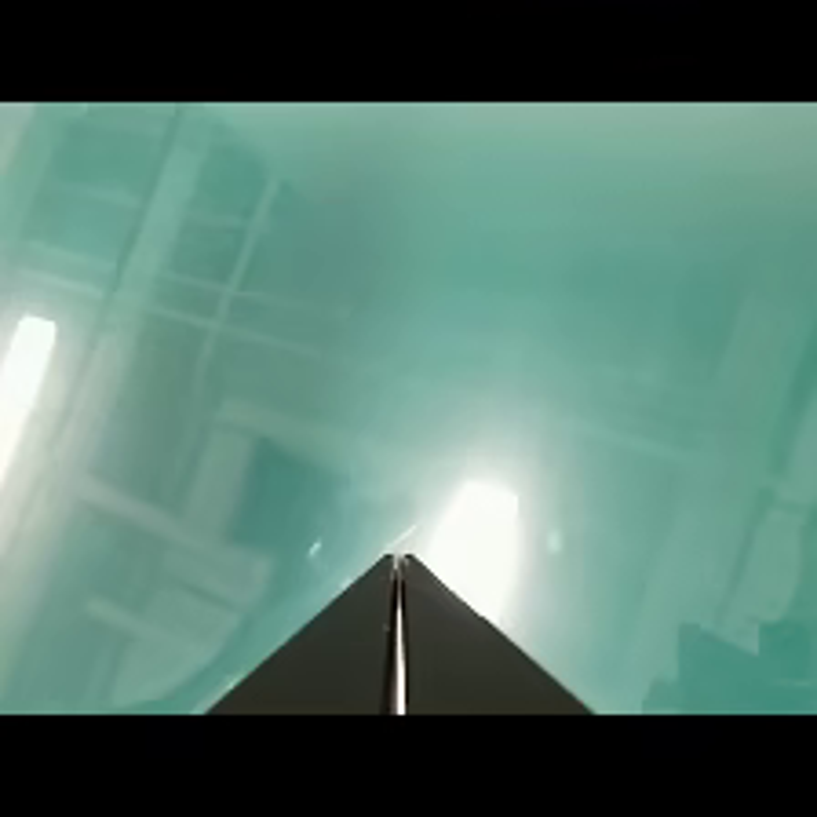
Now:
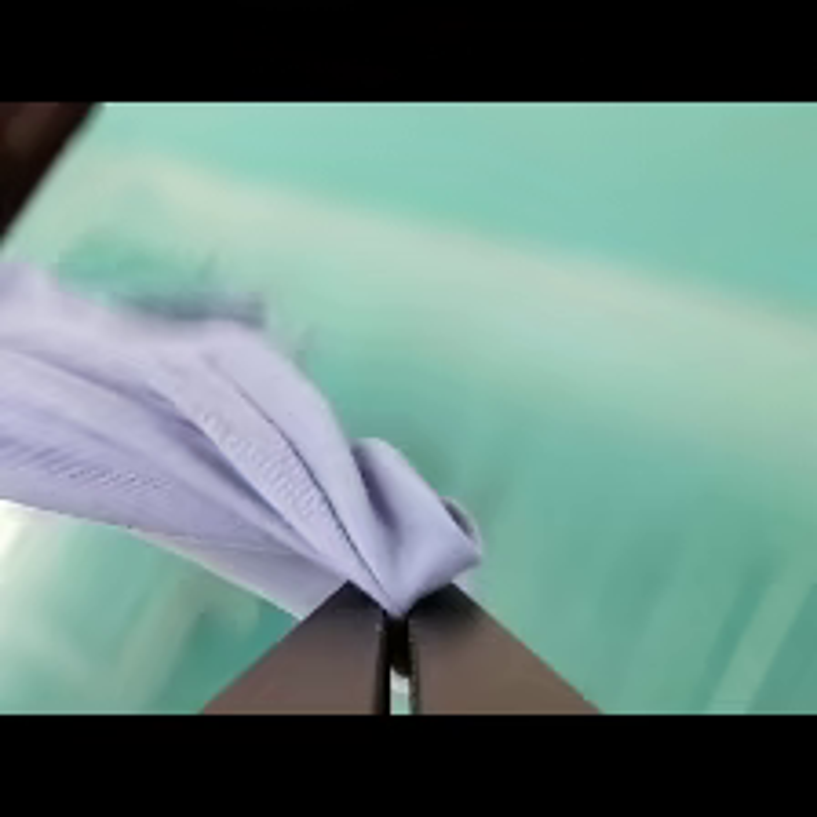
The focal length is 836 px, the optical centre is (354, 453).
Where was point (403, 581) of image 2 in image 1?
moved
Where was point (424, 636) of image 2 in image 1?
on the gripper
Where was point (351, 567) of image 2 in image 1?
moved
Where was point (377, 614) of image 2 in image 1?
on the gripper
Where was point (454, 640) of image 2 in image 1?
on the gripper
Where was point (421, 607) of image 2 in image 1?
on the gripper
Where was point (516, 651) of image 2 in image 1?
on the gripper
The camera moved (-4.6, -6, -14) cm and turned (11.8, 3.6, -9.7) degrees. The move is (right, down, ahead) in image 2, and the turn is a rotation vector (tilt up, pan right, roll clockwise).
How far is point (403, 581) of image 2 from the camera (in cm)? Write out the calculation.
In image 1: it moved, so can't triangulate
Depth ≈ 13.6 cm
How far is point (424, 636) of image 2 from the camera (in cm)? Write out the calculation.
In image 1: it moves with the camera, so can't triangulate
Depth ≈ 12.8 cm
